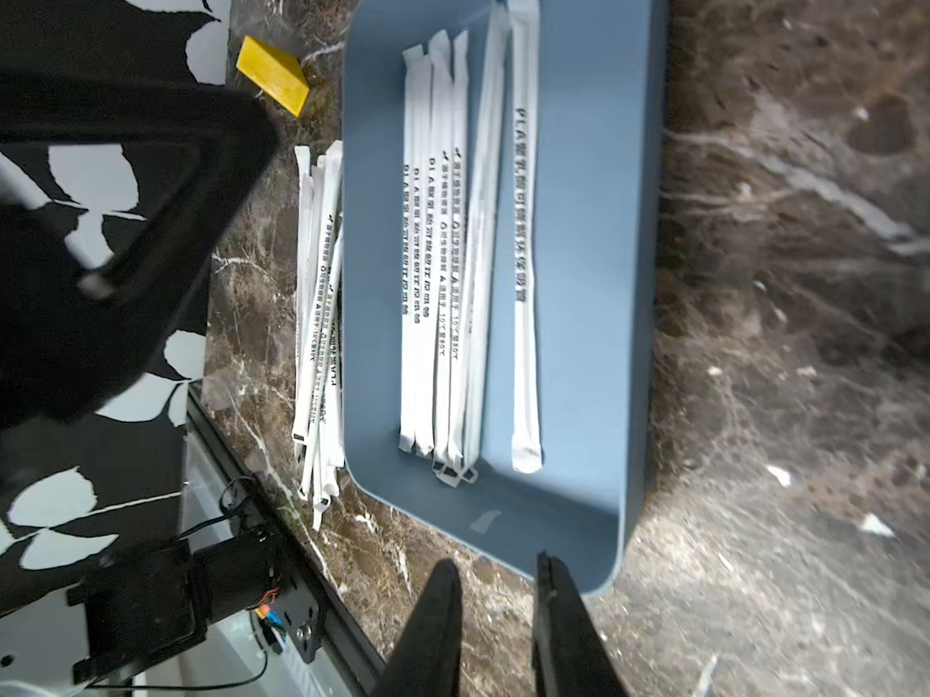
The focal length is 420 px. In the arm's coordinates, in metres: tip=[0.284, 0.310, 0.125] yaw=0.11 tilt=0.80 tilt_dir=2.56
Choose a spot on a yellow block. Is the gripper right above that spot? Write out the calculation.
Yellow block: at (274, 72)
Going straight down, the gripper lands at: (638, 474)
Error right in the image ≈ -0.307 m
Error up in the image ≈ 0.260 m
Image right, in the arm's axes = (cos(yaw), sin(yaw)) = (cos(0.11), sin(0.11)) = (0.994, 0.110)
Image up, in the arm's axes = (-sin(yaw), cos(yaw)) = (-0.110, 0.994)
Move = error right · image right + error up · image up = -0.307 · (0.994, 0.110) + 0.260 · (-0.110, 0.994) = (-0.334, 0.225) m
Target = tip + move = (0.284, 0.310) + (-0.334, 0.225) = (-0.050, 0.535) m
Length of the move = √((-0.334)² + 0.225²) = 0.403 m
Lined up (within 0.02 m)? 0.403 ≥ 0.02, so no
